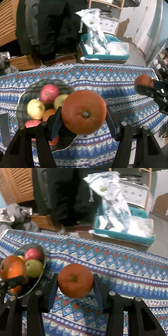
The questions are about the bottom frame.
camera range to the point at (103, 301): 0.068 metres
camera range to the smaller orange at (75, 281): 0.093 metres
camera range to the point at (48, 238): 0.396 metres
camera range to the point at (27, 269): 0.236 metres
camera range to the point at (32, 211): 0.864 metres
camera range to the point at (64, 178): 0.352 metres
